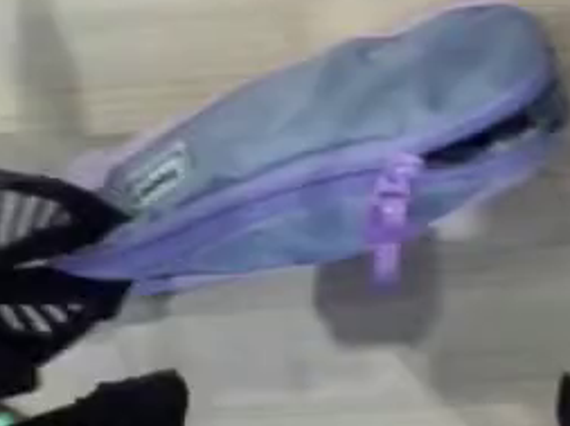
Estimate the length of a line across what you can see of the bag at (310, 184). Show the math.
True size: about 18.4 cm
Edges: (92, 276), (557, 81)
Size in pixels = sqrt((557 - 92)^2 + (276 - 81)^2) = 504 px
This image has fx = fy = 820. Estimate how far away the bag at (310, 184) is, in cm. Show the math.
Distance = focal length * true size / size in pixels = 820 * 18.4 / 504 = 29.9 cm
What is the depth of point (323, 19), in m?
0.365
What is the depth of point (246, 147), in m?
0.299
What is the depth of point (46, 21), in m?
0.384
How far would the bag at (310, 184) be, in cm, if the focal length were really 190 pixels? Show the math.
Distance = focal length * true size / size in pixels = 190 * 18.4 / 504 = 6.9 cm
